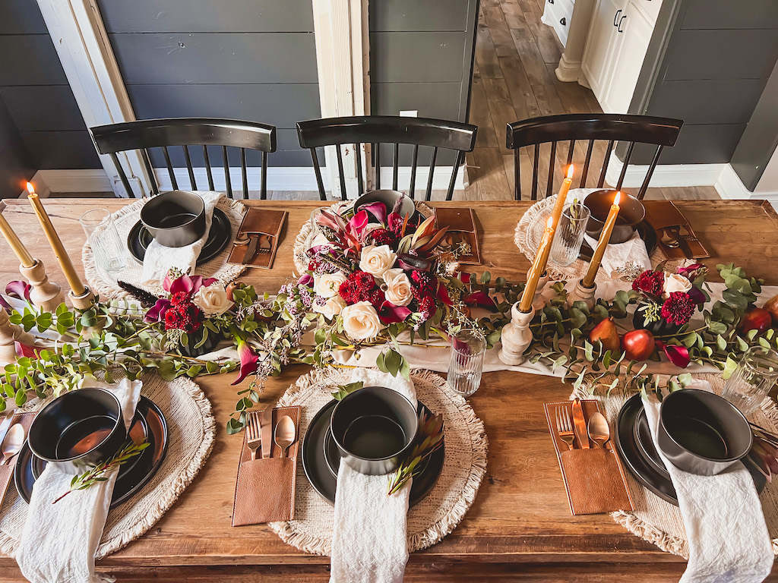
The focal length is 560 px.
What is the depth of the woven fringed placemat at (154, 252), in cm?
129.4
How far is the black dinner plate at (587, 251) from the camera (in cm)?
135.4
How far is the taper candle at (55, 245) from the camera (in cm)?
96.6
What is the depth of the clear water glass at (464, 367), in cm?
102.0
